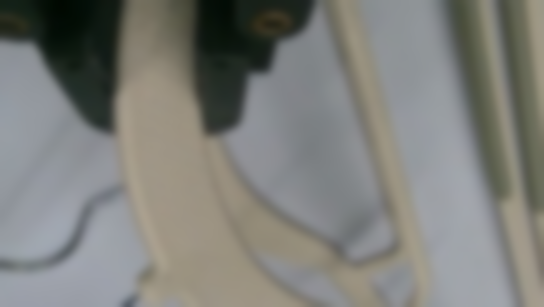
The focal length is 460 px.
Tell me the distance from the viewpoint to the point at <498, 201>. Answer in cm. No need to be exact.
19cm
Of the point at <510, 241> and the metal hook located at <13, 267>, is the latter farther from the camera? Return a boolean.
False
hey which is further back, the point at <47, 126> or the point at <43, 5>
The point at <47, 126>
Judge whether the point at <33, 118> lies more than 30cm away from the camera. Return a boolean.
False
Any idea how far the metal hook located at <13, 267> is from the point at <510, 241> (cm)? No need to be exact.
19cm
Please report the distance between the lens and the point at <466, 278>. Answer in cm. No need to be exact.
21cm
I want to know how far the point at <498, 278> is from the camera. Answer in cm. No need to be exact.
21cm
